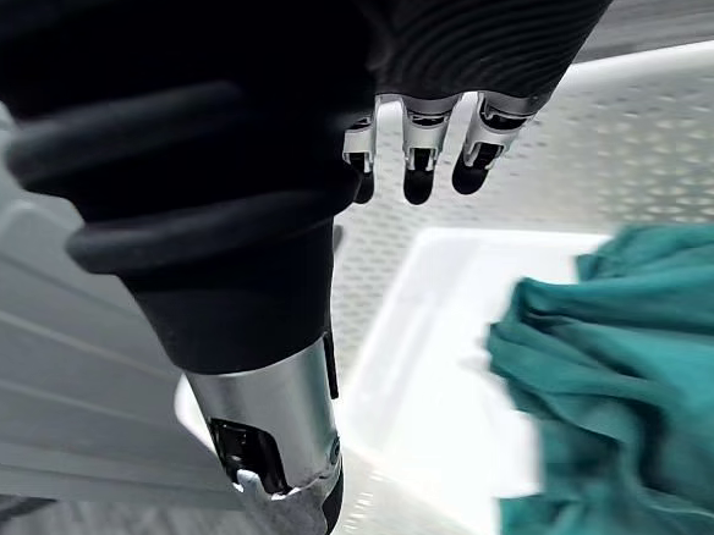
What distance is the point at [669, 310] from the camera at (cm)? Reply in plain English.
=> The camera is separated from the point at [669, 310] by 19.9 centimeters.
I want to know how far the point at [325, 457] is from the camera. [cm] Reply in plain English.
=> The distance from the camera to the point at [325, 457] is 7.5 centimeters.
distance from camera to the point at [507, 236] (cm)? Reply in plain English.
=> From the lens, the point at [507, 236] is about 30.3 centimeters away.
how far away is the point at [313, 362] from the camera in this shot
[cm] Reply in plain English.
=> The depth of the point at [313, 362] is 6.8 centimeters.
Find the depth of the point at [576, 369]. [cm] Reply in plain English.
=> The photo places the point at [576, 369] at a depth of 21.2 centimeters.
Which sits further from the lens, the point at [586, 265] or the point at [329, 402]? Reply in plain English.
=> In this photo, of the point at [329, 402] and the point at [586, 265], the more distant one is the point at [586, 265].
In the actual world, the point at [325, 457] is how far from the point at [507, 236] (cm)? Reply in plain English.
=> A string stretched from the point at [325, 457] to the point at [507, 236] would measure 27.0 centimeters.
